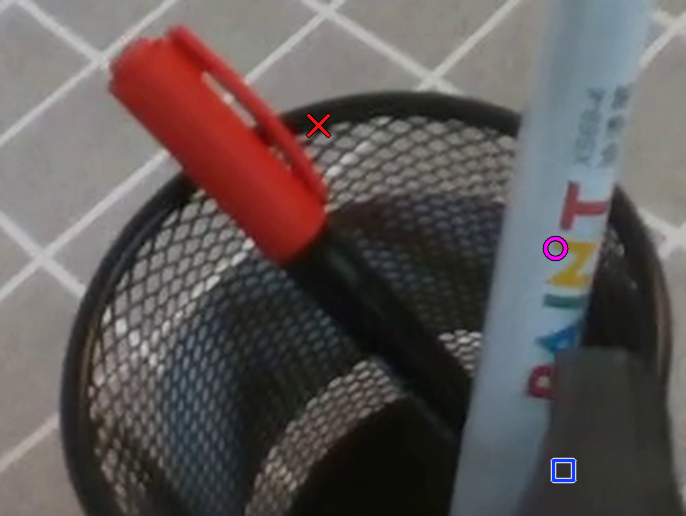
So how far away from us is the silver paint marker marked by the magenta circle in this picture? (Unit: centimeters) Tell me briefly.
22.3 cm.

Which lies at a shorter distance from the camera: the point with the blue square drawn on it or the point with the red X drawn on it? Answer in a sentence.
It looks like the point with the blue square drawn on it is nearer.

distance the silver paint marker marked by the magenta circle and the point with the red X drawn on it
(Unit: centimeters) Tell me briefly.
5.3 cm or so.

